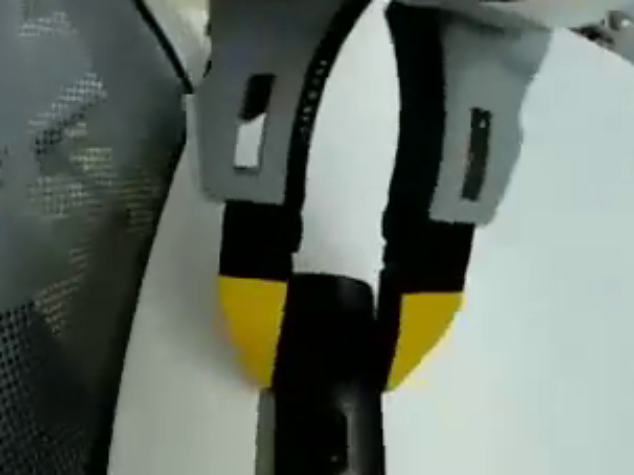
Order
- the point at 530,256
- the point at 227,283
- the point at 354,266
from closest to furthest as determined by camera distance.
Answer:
the point at 227,283
the point at 354,266
the point at 530,256

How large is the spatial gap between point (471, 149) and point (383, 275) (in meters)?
0.055

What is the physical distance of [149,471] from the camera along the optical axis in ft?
0.426

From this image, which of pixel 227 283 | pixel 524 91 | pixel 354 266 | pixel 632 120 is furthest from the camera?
pixel 632 120

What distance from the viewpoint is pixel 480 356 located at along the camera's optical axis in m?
0.181

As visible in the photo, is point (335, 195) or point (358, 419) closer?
point (358, 419)

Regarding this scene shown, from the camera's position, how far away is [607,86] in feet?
1.570

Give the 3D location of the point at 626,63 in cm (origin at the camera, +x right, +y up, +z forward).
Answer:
(56.3, 35.2, 62.9)

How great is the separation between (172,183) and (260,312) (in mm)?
107

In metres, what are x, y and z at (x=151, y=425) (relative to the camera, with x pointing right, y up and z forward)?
(-0.061, -0.066, 0.141)

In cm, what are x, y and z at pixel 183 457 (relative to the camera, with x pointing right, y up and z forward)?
(-4.8, -7.6, 13.6)

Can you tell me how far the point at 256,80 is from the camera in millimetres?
120

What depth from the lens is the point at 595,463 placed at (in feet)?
0.499

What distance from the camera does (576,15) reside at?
0.081 meters

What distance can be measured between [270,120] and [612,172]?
334 mm

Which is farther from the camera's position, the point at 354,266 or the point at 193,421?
the point at 354,266

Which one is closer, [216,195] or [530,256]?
[216,195]

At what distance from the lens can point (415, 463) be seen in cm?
14.6

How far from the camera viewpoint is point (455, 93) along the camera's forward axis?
0.389ft

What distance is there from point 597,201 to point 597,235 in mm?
42

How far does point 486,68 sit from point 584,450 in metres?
0.166

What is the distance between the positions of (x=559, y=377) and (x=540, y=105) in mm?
283

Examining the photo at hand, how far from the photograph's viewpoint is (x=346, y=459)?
138mm
